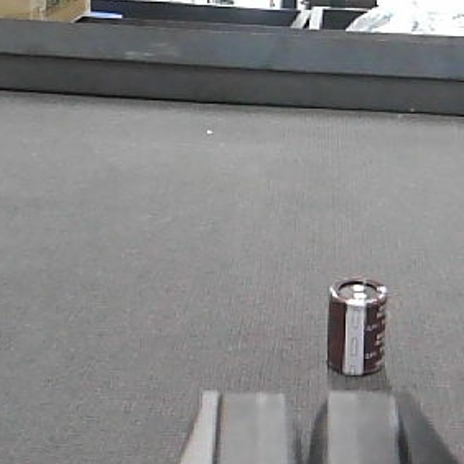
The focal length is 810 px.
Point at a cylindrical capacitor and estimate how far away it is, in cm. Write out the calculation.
Location: (356, 300)
Opposite edges: (355, 374), (359, 279)
Span in pixels = √((359 − 355)² + (374 − 279)²) = 95 px
Physical span ≈ 4.8 cm
Distance from the camera = focal length × physical span / span in pixels = 810 × 4.8 / 95 = 40.9 cm
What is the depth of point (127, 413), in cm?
37.4
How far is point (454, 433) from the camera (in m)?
0.372
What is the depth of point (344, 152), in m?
0.749
